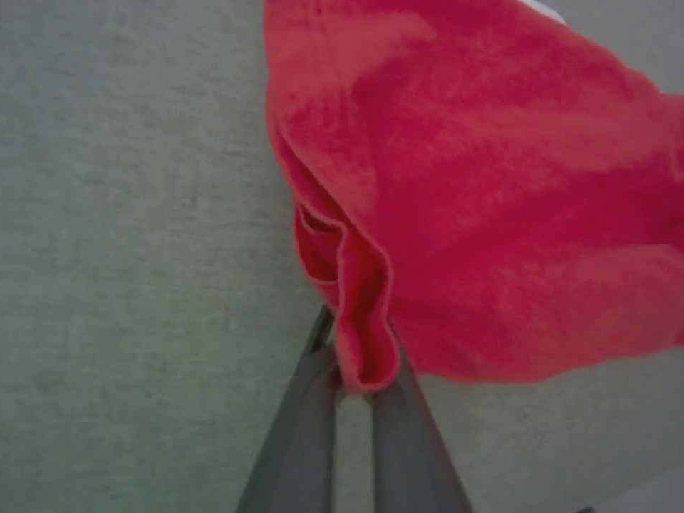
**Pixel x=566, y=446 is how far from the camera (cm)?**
~15.3 cm

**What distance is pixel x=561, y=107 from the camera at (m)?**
~0.144 m

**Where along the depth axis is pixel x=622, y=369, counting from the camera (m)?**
~0.168 m

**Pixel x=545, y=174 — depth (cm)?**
~13.1 cm

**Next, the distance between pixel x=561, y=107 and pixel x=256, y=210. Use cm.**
~13.6 cm

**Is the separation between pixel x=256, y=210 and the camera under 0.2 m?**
yes

